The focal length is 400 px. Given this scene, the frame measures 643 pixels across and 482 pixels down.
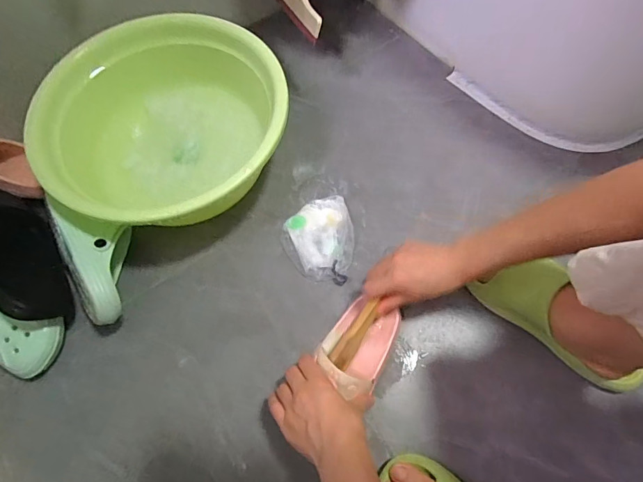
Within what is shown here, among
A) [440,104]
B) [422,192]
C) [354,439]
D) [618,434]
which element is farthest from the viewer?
[440,104]

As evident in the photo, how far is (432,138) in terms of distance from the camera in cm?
70.9

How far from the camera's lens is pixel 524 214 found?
43.1 centimetres

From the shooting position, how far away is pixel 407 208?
659mm

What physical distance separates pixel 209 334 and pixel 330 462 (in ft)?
0.903

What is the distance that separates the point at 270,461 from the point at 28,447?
1.045 ft

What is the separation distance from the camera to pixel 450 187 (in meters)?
0.674

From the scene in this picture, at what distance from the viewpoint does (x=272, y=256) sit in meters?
0.622

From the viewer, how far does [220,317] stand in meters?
0.589

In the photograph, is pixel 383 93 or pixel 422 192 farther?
pixel 383 93

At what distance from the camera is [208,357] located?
0.572 m

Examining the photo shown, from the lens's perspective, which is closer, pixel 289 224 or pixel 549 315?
pixel 549 315

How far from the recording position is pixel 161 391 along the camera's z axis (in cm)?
55.7

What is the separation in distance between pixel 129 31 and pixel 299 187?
357mm

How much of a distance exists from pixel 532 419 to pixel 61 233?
2.228 feet

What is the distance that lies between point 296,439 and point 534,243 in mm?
325

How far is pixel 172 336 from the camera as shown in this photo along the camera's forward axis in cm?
58.2

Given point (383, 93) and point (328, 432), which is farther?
point (383, 93)

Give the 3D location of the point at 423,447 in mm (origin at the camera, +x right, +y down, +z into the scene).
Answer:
(130, 262, 512)

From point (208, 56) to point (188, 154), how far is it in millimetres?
171

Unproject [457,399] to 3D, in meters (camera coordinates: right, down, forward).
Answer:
(0.181, 0.211, 0.536)

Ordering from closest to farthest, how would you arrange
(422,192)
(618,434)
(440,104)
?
1. (618,434)
2. (422,192)
3. (440,104)

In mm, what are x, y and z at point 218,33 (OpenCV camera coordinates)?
(-167, -339, 656)
